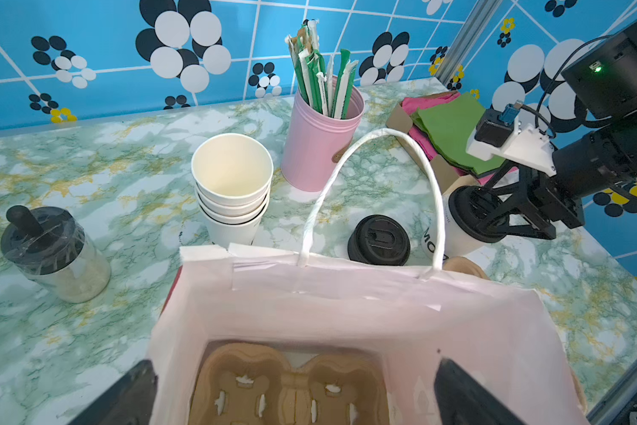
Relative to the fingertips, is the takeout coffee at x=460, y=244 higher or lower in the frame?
higher

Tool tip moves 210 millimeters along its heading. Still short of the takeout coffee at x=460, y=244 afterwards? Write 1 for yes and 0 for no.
1

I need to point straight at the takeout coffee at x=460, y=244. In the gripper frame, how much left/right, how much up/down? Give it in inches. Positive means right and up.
10.0, -5.8

